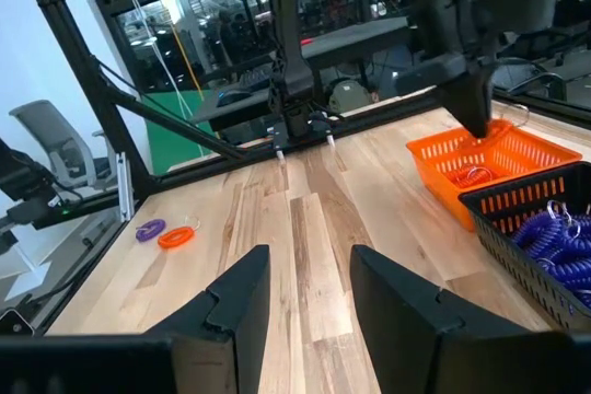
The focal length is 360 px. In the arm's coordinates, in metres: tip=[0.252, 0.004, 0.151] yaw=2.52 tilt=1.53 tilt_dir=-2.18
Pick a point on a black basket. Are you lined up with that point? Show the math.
Black basket: pixel (580, 185)
Spot straight below the gripper: below the image
Gap right in the image: about 0.221 m
Gap up in the image: about 0.193 m
Image right, in the arm's axes = (cos(yaw), sin(yaw)) = (cos(2.52), sin(2.52)) = (-0.813, 0.582)
Image up, in the arm's axes = (-sin(yaw), cos(yaw)) = (-0.582, -0.813)
Move = gap right * image right + gap up * image up = 0.221 * (-0.813, 0.582) + 0.193 * (-0.582, -0.813) = (-0.292, -0.028) m
Target = tip + move = (0.252, 0.004) + (-0.292, -0.028) = (-0.040, -0.024) m
Length of the move = sqrt((-0.292)^2 + (-0.028)^2) = 0.293 m
Lined up (within 0.02 m)? 0.293 >= 0.02, so no
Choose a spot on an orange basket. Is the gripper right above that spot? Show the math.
Orange basket: pixel (506, 157)
Spot straight below the gripper: below the image
Gap right in the image: about 0.223 m
Gap up in the image: about 0.307 m
Image right, in the arm's axes = (cos(yaw), sin(yaw)) = (cos(2.52), sin(2.52)) = (-0.813, 0.582)
Image up, in the arm's axes = (-sin(yaw), cos(yaw)) = (-0.582, -0.813)
Move = gap right * image right + gap up * image up = 0.223 * (-0.813, 0.582) + 0.307 * (-0.582, -0.813) = (-0.360, -0.120) m
Target = tip + move = (0.252, 0.004) + (-0.360, -0.120) = (-0.108, -0.116) m
Length of the move = sqrt((-0.360)^2 + (-0.120)^2) = 0.379 m
Lined up (within 0.02 m)? 0.379 >= 0.02, so no
